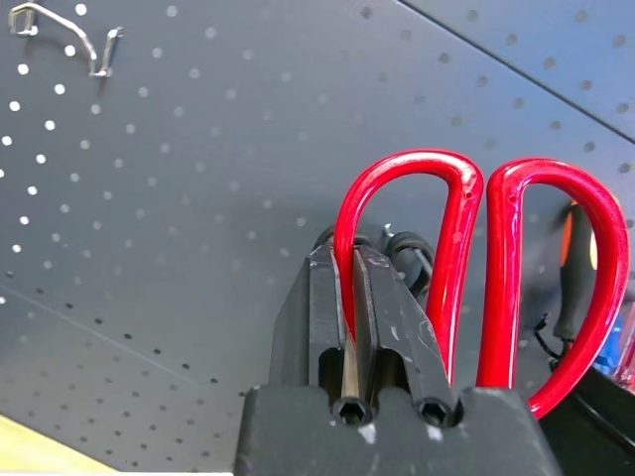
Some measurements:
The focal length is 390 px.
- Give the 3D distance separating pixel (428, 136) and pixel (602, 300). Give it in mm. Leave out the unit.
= 135
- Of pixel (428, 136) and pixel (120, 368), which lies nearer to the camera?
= pixel (428, 136)
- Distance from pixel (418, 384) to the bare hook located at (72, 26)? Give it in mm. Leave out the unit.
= 265
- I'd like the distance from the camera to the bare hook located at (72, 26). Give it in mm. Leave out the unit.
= 223
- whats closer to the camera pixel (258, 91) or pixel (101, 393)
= pixel (258, 91)
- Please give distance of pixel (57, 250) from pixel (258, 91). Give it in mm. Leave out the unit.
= 176
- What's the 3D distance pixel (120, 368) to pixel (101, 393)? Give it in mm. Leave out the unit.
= 30
